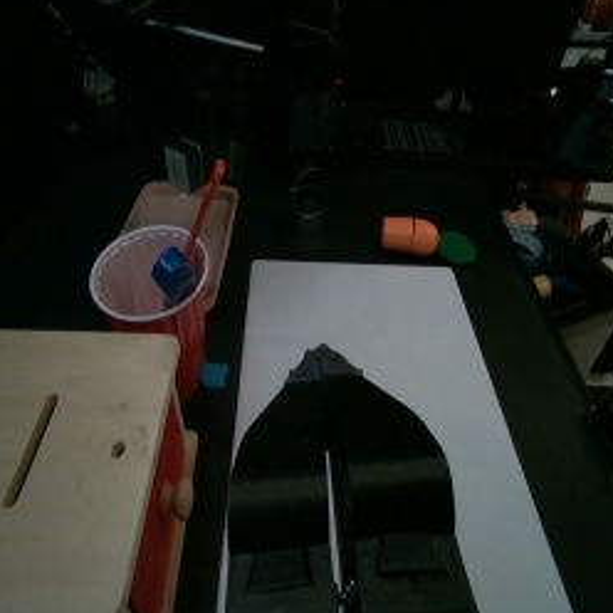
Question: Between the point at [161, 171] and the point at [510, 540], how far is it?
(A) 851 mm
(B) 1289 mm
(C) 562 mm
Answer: C

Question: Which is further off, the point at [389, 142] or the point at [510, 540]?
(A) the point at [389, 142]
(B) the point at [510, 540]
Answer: A

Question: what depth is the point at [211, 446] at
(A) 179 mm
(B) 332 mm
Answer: B

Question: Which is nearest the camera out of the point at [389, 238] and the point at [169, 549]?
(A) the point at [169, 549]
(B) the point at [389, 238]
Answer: A

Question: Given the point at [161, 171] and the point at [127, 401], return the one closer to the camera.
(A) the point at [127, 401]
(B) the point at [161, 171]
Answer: A

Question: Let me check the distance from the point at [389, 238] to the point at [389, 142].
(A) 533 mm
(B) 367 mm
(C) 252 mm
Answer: C

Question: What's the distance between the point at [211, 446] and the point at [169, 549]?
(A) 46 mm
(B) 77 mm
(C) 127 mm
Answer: B

